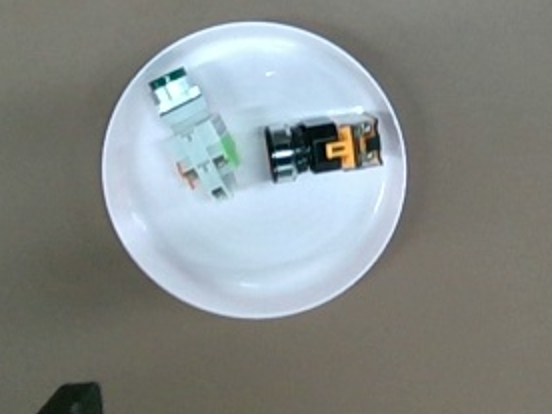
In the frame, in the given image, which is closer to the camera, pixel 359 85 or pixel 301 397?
pixel 359 85

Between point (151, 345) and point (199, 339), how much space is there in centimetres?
3.1

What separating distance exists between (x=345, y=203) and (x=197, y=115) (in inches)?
4.27

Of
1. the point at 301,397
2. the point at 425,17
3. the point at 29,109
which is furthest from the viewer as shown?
the point at 301,397

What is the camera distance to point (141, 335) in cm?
52.9

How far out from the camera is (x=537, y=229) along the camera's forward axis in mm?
493

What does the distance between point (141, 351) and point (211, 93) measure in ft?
0.576

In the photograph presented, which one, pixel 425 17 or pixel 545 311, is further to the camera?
pixel 545 311

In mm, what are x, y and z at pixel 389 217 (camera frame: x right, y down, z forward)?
(71, 6, 487)

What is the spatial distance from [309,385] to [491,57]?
246mm

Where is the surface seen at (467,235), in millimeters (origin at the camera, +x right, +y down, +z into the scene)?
(124, 18, 497)

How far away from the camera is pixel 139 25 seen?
477 millimetres

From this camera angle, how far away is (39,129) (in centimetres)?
49.8

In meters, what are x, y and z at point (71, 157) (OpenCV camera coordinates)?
(-0.126, -0.032, 0.501)

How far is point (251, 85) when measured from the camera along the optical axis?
1.572 feet

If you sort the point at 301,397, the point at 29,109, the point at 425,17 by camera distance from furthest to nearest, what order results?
the point at 301,397, the point at 29,109, the point at 425,17

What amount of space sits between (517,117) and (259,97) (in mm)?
163

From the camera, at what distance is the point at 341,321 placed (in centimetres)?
51.8

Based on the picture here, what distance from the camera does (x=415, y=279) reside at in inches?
19.97

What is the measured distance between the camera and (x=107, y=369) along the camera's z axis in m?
0.536

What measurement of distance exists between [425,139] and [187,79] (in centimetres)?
15.1

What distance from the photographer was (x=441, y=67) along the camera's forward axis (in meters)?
0.470

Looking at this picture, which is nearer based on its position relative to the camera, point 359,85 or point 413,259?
point 359,85
